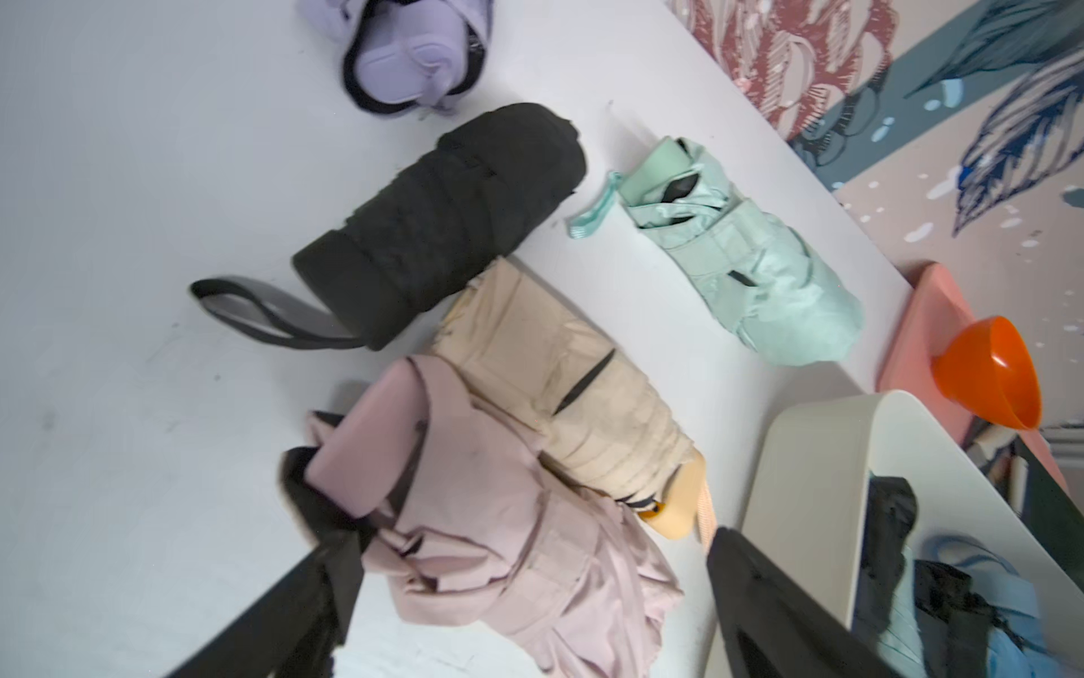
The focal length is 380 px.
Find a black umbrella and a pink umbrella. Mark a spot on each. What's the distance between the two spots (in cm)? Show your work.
Black umbrella: at (440, 222), depth ~ 17.9 cm
Pink umbrella: at (469, 517), depth ~ 13.6 cm
Difference in the image plane ~ 11.2 cm
Depth difference = 17.9 - 13.6 = 4.3 cm
Total distance = sqrt(difference in the image plane**2 + depth difference**2) = sqrt(11.2**2 + 4.3**2) = 12.0 cm
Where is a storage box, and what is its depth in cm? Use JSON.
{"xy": [821, 469], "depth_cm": 23.4}
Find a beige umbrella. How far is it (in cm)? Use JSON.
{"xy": [563, 382], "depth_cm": 18.2}
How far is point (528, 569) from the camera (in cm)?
14.6
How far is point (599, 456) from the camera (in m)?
0.189
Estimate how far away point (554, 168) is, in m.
0.207
